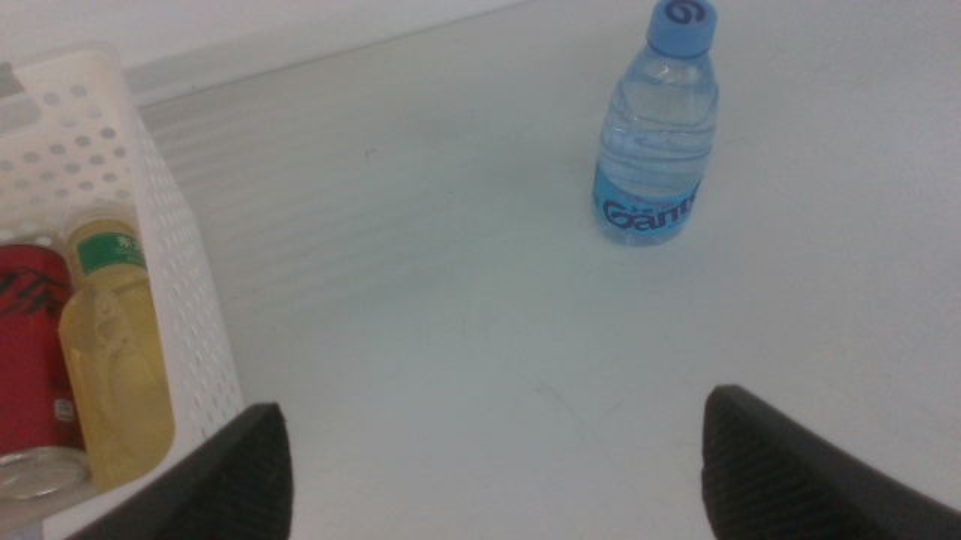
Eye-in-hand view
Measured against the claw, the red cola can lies left.
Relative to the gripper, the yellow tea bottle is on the left.
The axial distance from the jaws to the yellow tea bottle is 209 millimetres.
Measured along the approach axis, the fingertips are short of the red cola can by 211 millimetres.
